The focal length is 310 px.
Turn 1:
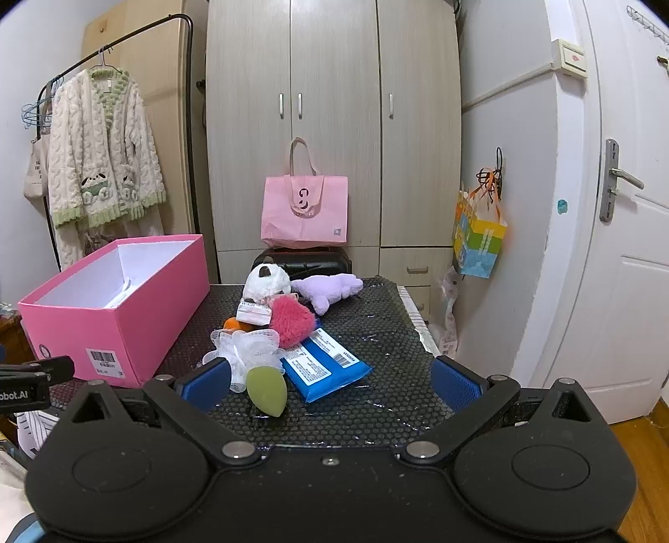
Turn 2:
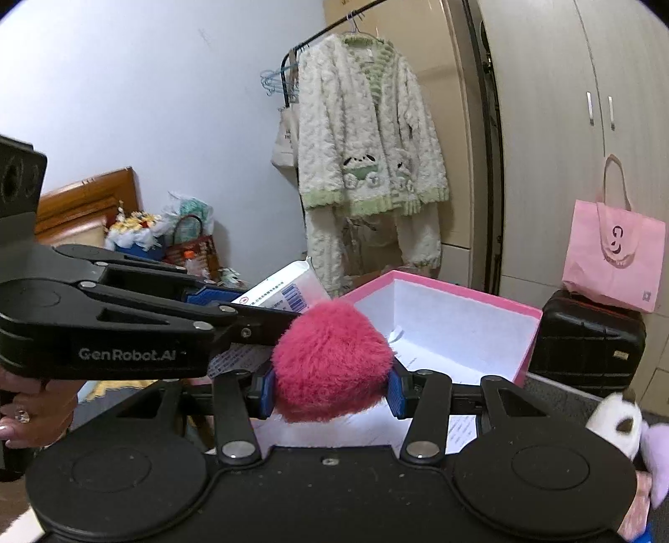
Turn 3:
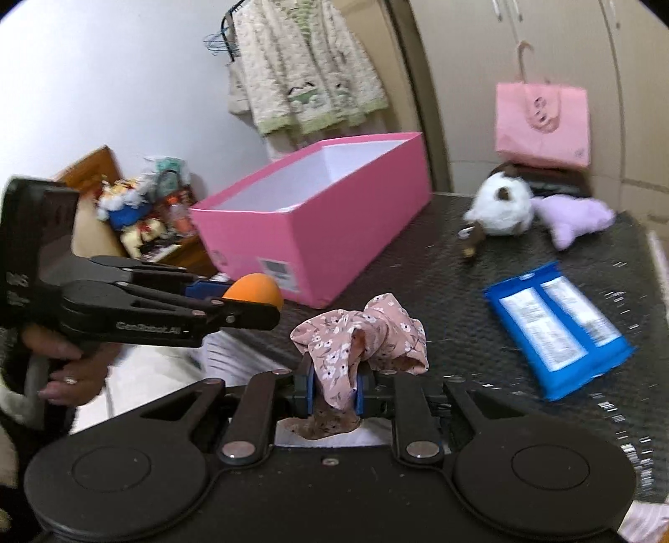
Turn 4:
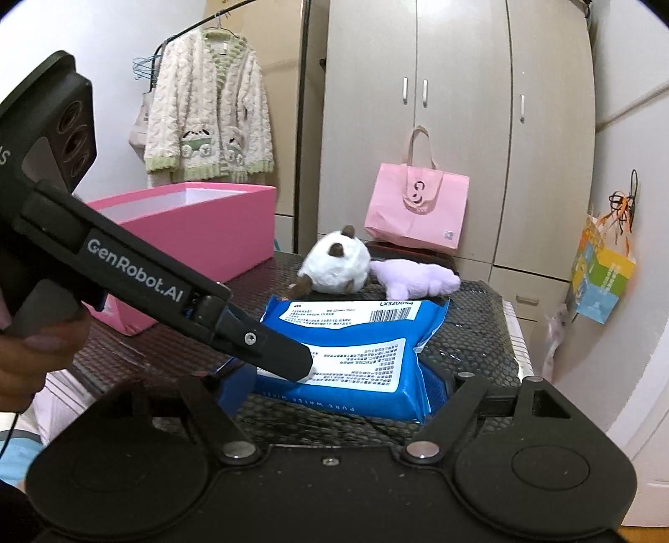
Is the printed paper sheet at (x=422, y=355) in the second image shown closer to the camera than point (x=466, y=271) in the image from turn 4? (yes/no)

Yes.

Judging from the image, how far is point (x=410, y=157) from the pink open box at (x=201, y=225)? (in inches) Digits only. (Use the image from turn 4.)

35.8

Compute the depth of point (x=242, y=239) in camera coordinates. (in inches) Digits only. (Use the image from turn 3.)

12.7

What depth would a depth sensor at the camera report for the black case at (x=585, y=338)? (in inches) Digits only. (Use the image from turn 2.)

24.5

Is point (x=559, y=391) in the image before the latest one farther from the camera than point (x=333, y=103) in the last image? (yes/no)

No.

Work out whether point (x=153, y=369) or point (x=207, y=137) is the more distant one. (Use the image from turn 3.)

point (x=207, y=137)

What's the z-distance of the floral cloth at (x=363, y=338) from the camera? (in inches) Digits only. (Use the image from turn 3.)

4.9

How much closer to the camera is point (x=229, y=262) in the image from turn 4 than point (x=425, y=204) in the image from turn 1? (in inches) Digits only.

33.3

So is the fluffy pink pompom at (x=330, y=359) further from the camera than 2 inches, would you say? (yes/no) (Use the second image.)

Yes.

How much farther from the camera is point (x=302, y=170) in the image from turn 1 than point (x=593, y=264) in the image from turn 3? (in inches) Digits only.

36.1

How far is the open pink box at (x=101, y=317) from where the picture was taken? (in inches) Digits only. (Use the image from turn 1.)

10.4

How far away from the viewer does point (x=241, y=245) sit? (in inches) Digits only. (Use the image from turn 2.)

57.2

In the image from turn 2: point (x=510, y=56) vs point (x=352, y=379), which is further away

point (x=510, y=56)

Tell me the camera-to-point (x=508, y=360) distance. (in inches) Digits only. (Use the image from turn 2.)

12.5

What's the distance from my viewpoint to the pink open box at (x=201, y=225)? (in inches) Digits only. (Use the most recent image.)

12.5

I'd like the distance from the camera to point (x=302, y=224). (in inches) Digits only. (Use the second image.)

62.9

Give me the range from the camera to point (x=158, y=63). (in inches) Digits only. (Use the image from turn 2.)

36.7

